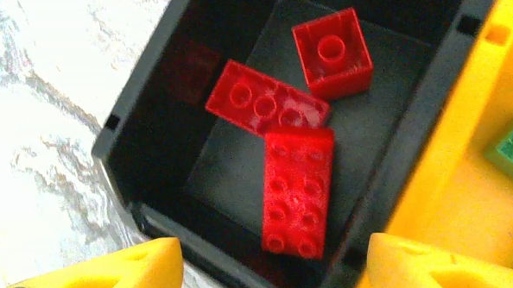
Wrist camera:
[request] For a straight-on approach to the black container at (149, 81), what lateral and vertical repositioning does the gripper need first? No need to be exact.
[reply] left by 0.05 meters, then up by 0.03 meters
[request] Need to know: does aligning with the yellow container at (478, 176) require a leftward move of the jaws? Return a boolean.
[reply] false
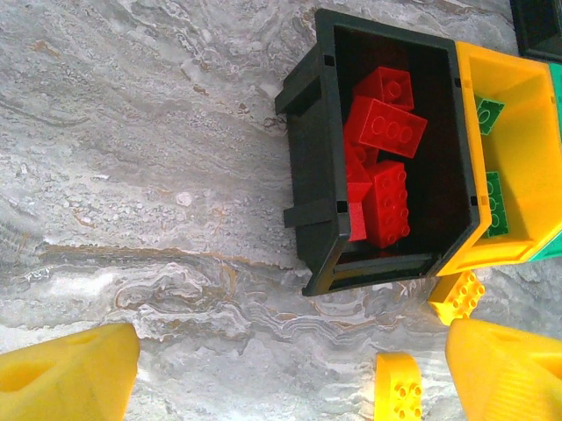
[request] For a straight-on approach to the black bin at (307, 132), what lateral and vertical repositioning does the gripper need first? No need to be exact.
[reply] right by 0.01 meters, then up by 0.02 meters
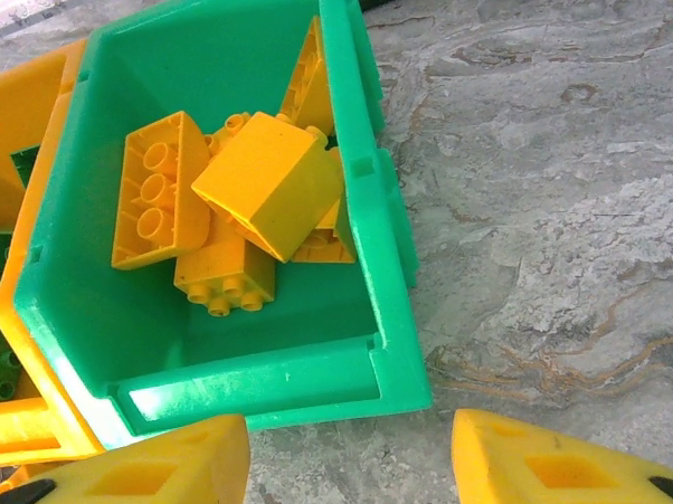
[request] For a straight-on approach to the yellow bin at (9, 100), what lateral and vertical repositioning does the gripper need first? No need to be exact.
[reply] left by 0.17 meters, then up by 0.06 meters
